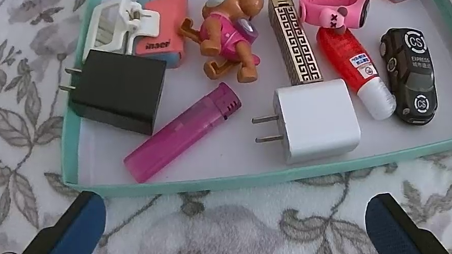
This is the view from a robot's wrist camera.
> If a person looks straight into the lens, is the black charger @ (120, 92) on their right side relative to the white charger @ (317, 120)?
yes
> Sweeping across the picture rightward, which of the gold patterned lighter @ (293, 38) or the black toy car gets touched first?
the gold patterned lighter
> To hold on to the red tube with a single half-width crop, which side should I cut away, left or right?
left
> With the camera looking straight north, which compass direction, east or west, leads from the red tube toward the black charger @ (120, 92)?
west
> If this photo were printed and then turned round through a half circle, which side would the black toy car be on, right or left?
left
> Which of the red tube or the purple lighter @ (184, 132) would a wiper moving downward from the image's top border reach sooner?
the red tube
